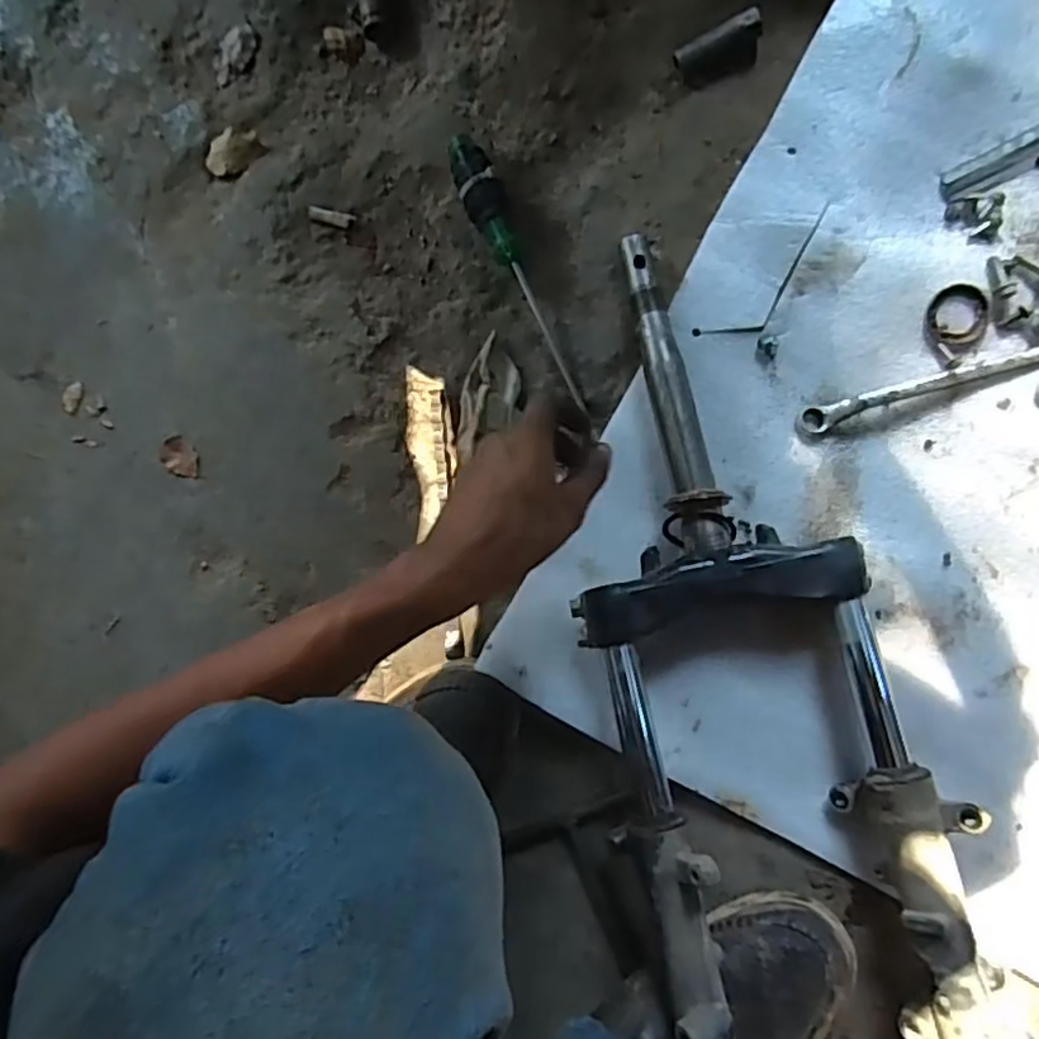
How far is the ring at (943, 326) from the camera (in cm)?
54.7
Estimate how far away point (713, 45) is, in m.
0.568
